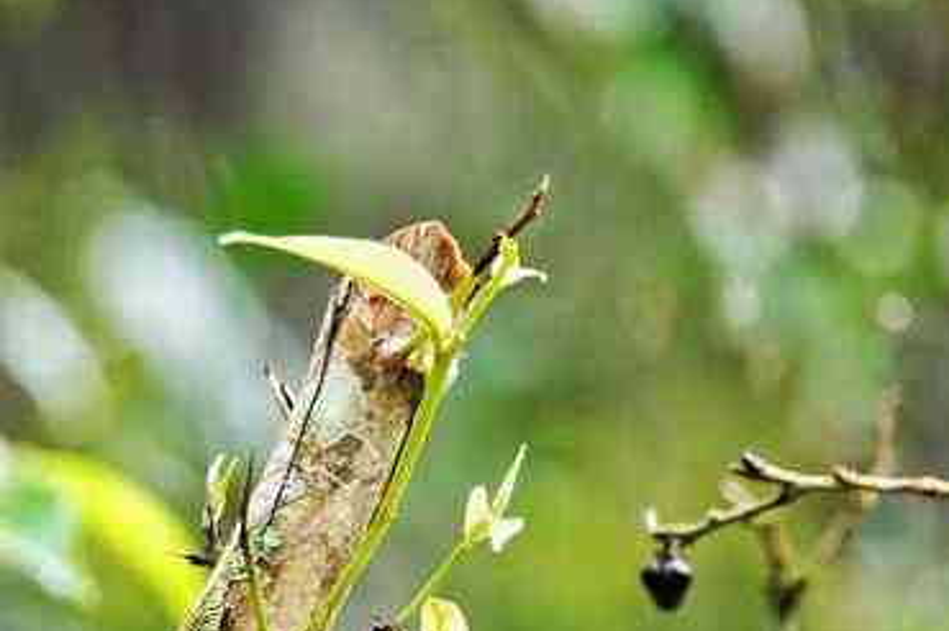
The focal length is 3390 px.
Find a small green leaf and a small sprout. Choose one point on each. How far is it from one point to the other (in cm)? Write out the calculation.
Small green leaf: at (368, 270), depth ≈ 48.6 cm
Small sprout: at (493, 511), depth ≈ 50.7 cm
Offset across the image ≈ 3.9 cm
Depth offset = 50.7 - 48.6 = 2.1 cm
Straight-line distance = √(offset across the image² + depth offset²) = √(3.9² + 2.1²) = 4.4 cm
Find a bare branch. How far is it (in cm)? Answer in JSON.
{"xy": [924, 491], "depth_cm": 53.3}
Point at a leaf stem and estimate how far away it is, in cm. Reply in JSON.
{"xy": [386, 501], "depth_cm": 49.7}
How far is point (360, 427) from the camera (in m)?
0.50
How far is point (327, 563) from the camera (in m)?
0.50
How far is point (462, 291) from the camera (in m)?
0.50
